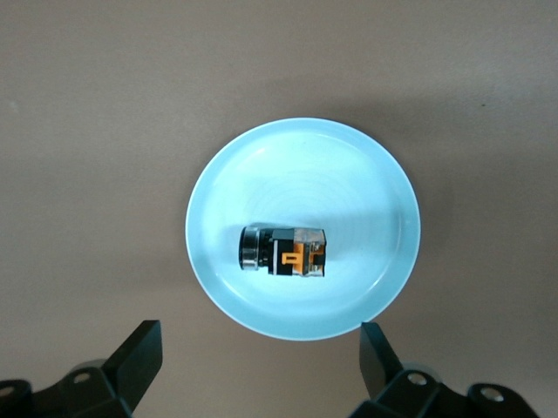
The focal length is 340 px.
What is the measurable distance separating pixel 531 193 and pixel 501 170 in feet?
0.109

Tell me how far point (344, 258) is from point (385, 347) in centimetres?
16.4

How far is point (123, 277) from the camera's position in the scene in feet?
1.000

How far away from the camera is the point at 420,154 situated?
26.9cm

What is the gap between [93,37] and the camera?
254 mm

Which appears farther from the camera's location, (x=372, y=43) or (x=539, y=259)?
(x=539, y=259)

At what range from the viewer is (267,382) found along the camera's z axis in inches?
12.94

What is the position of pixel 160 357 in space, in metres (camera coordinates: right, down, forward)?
(-0.055, 0.066, 0.152)

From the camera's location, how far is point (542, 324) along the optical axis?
0.303m

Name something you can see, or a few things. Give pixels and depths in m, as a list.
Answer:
- pale blue plate (384,182): 0.265 m
- tiny black orange-banded switch (285,252): 0.253 m

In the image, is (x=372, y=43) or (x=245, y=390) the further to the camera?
(x=245, y=390)

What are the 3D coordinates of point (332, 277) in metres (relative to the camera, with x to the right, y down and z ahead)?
(0.044, 0.056, 0.293)

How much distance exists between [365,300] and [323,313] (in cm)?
3.8

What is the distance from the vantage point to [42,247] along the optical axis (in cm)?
30.0

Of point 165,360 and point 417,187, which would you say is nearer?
point 417,187

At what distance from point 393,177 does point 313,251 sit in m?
0.084

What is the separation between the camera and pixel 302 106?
263 millimetres

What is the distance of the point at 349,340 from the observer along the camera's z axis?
0.314 metres
